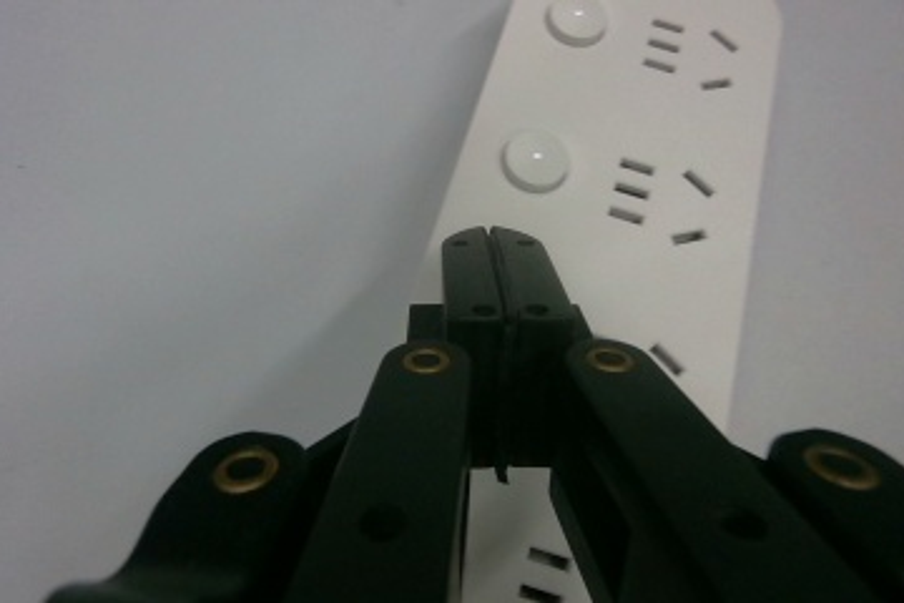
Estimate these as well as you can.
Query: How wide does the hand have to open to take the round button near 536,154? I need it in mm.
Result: I'd estimate 15 millimetres.
